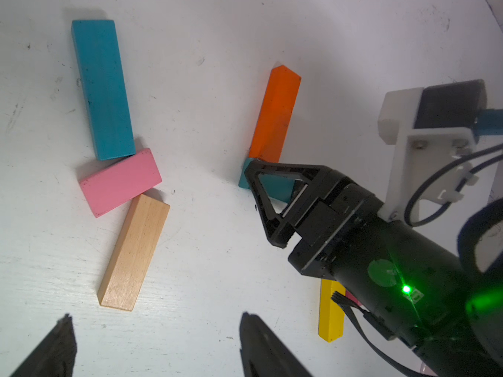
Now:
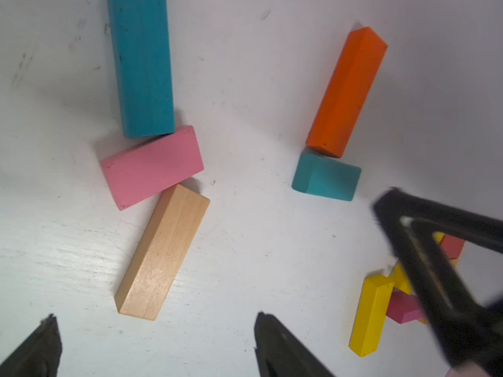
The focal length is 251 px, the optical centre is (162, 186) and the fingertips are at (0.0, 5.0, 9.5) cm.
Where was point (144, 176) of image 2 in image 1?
[113, 189]
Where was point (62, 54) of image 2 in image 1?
[45, 102]
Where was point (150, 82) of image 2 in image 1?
[113, 117]
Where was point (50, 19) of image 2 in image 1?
[35, 78]
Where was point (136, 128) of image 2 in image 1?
[104, 152]
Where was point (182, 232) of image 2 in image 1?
[149, 233]
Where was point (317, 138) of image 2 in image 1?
[256, 151]
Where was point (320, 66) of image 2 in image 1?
[251, 96]
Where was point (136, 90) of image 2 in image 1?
[103, 125]
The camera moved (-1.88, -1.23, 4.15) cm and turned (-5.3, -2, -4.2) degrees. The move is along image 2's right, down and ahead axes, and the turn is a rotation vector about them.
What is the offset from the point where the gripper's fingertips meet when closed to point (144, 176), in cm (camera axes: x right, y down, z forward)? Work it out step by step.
Same point in image 1: (113, 189)
Lens distortion: small
Without the rotation = (113, 189) rotated by (5.3, 2, 4.2) degrees = (123, 163)
Disparity in x = 123 - 144 = -21 px
Pixels from centre = 123 - 162 = -39 px
Depth = (focal length · move right - pixels from centre · move ahead) / disparity = (251 · (-1.88) - (-39) · 4.15) / (-21) = (-471.88 - (-161.85)) / (-21) = -310.03 / (-21) = 14.8 cm
Right of the camera = (x - centre x) · depth / focal length = (144 - 162) · 14.8 / 251 = -1.1 cm
Down from the camera = (y - centre y) · depth / focal length = (176 - 186) · 14.8 / 251 = -0.6 cm
Offset = (right, down, depth) - fingertips = (-1.1, -0.6, 14.8) - (0.0, 5.0, 9.5) = (-1.1, -5.6, 5.3) cm
Between the fingers? no
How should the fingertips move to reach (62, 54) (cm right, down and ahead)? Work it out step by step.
Same point in image 1: (45, 102)
Lens distortion: small
Without the rotation = (45, 102) rotated by (5.3, 2, 4.2) degrees = (59, 68)
Disparity in y = 68 - 54 = 14 px
Pixels from centre = 68 - 186 = -118 px
Depth = (focal length · move down - pixels from centre · move ahead) / disparity = (251 · (-1.23) - (-118) · 4.15) / 14 = (-308.73 - (-489.7)) / 14 = 180.97 / 14 = 12.9 cm
Right of the camera ≈ -5.2 cm
Down from the camera ≈ -6.4 cm
Offset = (right, down, depth) - fingertips = (-5.2, -6.4, 12.9) - (0.0, 5.0, 9.5) = (-5.2, -11.4, 3.4) cm
Between the fingers? no
